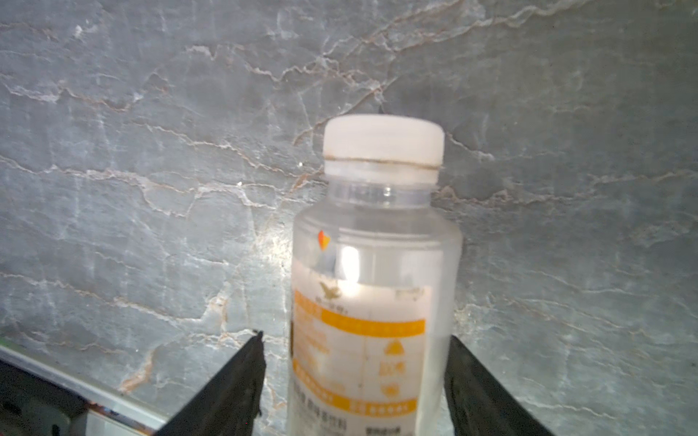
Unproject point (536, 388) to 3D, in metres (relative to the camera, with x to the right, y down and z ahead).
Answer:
(0.089, 0.082, 0.119)

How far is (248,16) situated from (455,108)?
0.103 meters

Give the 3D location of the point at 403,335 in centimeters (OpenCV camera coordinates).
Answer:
(1.3, 3.1, 6.4)

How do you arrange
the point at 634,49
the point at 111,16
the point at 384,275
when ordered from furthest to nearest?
1. the point at 111,16
2. the point at 634,49
3. the point at 384,275

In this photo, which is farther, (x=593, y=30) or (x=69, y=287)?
(x=69, y=287)

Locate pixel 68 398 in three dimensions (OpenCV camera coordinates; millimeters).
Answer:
(-190, 118, 163)

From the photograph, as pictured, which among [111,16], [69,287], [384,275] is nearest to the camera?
[384,275]

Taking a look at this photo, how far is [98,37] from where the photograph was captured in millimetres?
126

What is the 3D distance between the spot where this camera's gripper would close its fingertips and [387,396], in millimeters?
30

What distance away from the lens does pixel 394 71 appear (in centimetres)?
10.8

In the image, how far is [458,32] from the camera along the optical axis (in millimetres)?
102

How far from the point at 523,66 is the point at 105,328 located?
0.262m

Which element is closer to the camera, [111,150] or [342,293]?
[342,293]

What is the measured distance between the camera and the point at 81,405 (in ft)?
0.538

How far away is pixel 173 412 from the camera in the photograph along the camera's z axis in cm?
15.4

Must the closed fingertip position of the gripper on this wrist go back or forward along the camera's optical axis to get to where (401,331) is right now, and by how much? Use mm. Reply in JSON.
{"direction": "back", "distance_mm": 30}

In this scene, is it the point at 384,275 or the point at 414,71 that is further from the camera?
the point at 414,71

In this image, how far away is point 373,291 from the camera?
62 millimetres

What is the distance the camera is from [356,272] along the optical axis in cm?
6.4

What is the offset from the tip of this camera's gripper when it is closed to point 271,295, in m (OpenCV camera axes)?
(-0.043, -0.007, 0.038)

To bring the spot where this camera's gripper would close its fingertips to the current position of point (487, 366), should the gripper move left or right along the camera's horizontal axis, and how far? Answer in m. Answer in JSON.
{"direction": "right", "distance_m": 0.067}

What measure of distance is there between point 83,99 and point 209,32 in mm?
82

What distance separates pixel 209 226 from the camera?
0.132 meters

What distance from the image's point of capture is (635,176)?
10.1 centimetres

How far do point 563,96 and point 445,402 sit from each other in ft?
0.473

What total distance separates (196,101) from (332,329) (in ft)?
0.403

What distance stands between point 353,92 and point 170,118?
9.6 centimetres
